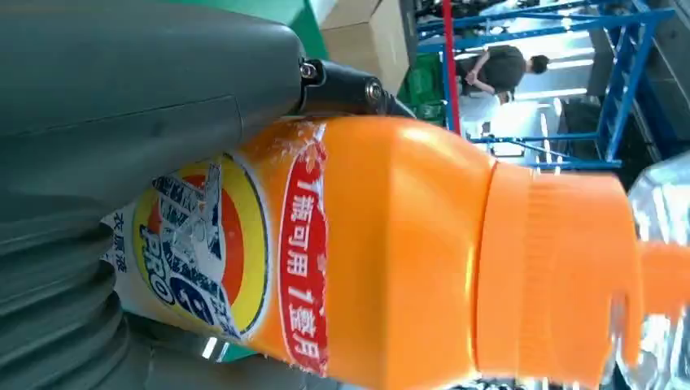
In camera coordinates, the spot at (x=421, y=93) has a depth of 2.74 meters.
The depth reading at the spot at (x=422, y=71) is 2.64 meters.
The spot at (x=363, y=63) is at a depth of 0.76 meters.
